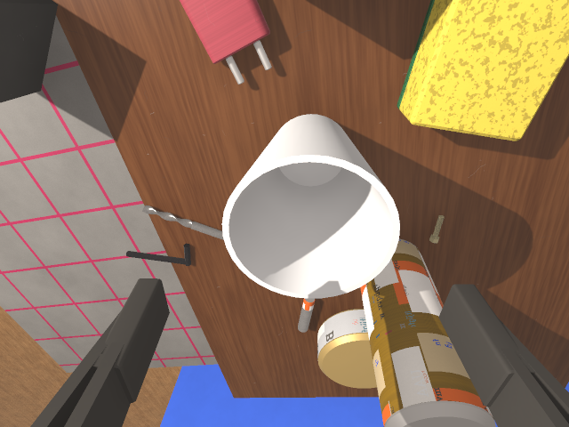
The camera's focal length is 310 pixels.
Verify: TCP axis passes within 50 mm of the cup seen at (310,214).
Yes.
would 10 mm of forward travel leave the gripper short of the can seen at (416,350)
Yes.
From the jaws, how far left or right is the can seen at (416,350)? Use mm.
right: 64
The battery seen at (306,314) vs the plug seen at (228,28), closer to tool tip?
plug
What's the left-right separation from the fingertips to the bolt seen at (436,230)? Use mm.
right: 111
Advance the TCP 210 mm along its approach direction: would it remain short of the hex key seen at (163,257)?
No.
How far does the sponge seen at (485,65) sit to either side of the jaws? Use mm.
right: 91
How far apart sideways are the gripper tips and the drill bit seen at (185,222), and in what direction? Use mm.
left: 88
